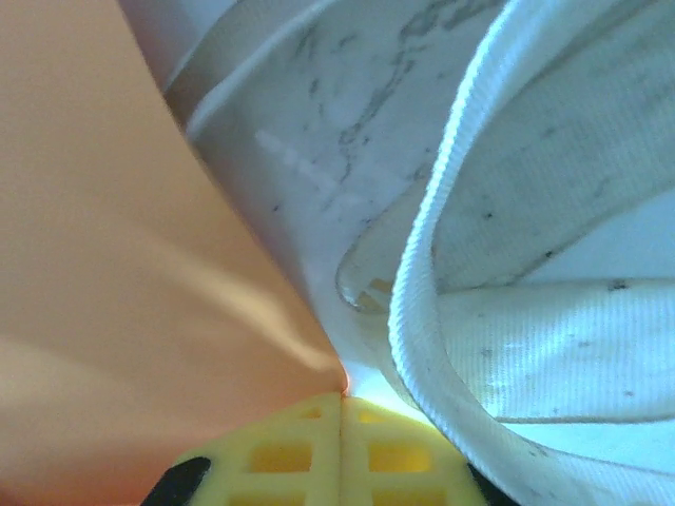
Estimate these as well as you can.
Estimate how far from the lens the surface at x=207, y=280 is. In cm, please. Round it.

~9 centimetres.

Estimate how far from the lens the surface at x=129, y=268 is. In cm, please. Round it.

~9 centimetres.

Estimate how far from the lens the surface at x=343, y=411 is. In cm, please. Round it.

~8 centimetres.

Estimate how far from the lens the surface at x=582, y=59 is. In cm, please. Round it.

~6 centimetres.

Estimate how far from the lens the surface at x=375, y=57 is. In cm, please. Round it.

~7 centimetres.

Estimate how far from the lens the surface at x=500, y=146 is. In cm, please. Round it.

~7 centimetres.

